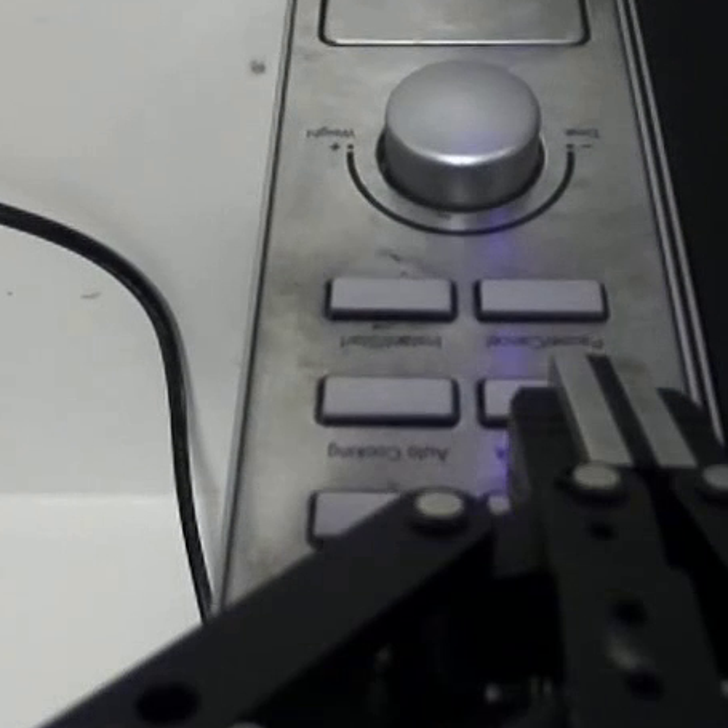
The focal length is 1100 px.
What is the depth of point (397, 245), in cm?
20.4
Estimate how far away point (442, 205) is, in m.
0.210
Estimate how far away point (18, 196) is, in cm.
35.6
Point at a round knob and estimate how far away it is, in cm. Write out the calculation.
Position in the image: (463, 132)
Endpoints: (380, 136), (541, 136)
Span in the image = 541 − 380 = 161 px
Actual span ≈ 3.1 cm
Distance from the camera = focal length × actual span ÷ span in the image = 1100 × 3.1 ÷ 161 = 21.2 cm
